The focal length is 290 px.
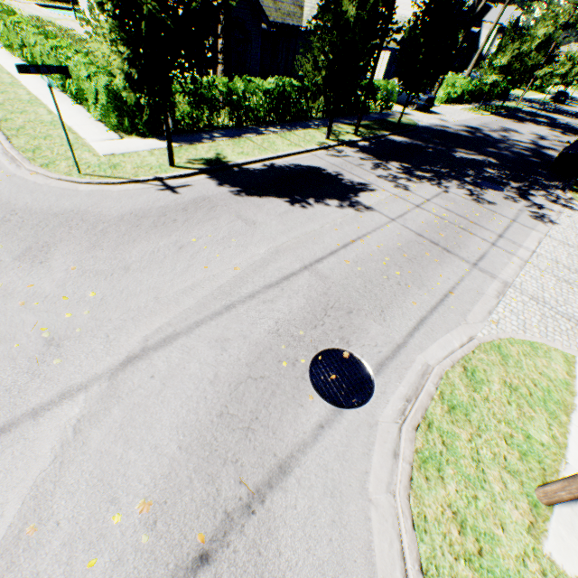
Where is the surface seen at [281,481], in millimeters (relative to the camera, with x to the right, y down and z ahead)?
(-98, 2460, 3688)

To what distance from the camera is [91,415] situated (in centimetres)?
389

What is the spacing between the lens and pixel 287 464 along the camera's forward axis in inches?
151

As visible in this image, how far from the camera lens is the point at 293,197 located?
9.40 metres

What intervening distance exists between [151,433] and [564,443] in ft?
20.5

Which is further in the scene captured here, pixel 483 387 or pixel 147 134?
pixel 147 134

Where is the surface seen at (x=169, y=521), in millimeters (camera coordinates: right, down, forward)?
(-1346, 2615, 3250)

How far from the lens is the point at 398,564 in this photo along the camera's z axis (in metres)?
3.29

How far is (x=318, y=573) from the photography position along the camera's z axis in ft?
10.3

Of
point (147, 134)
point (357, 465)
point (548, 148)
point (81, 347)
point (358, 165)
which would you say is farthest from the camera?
point (548, 148)

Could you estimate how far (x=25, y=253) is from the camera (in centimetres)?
581

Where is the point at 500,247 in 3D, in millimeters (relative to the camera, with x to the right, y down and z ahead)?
(6664, -1321, 9094)

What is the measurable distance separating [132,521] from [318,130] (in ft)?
53.3

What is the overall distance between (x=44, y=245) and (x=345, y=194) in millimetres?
8528

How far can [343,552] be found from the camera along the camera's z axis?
3.29 metres

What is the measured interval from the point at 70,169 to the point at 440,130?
2146 cm

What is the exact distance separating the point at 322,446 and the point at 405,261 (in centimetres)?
539

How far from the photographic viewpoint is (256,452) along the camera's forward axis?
389 cm

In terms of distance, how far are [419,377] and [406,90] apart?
18.1 m

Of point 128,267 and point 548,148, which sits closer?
point 128,267

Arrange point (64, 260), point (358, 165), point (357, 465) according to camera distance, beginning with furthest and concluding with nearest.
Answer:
point (358, 165) → point (64, 260) → point (357, 465)

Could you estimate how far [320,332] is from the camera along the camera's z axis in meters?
5.54

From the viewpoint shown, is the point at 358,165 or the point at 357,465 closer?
the point at 357,465
